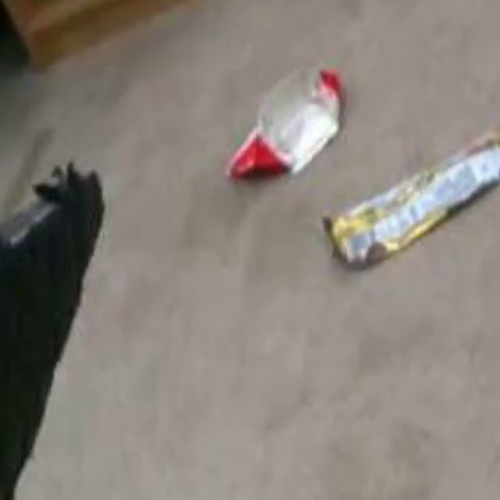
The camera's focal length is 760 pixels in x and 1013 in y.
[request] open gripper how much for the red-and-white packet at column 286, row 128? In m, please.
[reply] 0.085
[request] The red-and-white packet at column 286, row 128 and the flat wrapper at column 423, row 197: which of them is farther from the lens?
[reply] red-and-white packet
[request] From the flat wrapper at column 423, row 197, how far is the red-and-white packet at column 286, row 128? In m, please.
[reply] 0.217
